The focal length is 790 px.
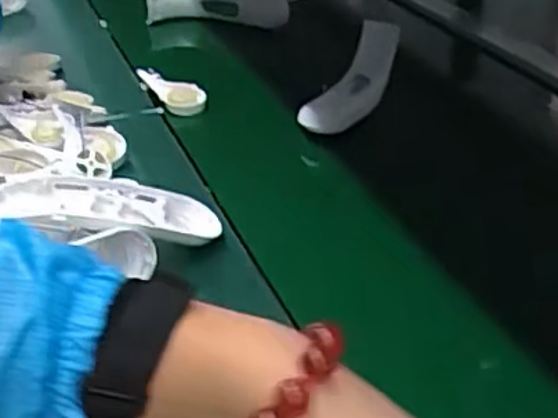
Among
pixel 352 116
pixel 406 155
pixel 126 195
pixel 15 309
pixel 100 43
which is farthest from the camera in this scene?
pixel 406 155

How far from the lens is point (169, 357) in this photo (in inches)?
12.39

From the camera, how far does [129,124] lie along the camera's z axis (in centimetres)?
73.3

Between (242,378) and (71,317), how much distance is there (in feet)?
0.236

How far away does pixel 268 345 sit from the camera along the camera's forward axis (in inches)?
12.52

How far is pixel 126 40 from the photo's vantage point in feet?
3.772

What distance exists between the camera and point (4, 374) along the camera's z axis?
305 mm

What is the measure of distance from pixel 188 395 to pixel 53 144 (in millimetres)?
442

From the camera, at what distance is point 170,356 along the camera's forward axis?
1.033 ft

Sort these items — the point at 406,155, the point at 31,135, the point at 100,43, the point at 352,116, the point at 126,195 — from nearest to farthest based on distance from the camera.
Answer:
the point at 126,195
the point at 31,135
the point at 352,116
the point at 100,43
the point at 406,155

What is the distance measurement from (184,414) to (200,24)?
84.6 centimetres

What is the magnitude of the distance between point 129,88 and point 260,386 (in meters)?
0.643

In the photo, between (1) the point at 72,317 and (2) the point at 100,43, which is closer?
(1) the point at 72,317

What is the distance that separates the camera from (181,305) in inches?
12.86

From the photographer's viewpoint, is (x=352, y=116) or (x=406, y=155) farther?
(x=406, y=155)

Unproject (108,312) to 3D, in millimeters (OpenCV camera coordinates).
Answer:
(-70, 42, 318)

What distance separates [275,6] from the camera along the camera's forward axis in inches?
40.19

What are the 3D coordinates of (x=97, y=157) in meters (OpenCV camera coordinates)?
(-0.161, -0.045, 0.688)

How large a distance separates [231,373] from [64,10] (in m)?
0.873

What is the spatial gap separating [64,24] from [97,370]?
79.9 cm

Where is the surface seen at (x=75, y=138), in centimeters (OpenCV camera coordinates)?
(-18.6, -6.4, 70.7)

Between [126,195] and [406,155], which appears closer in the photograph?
[126,195]

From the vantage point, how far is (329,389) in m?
0.312
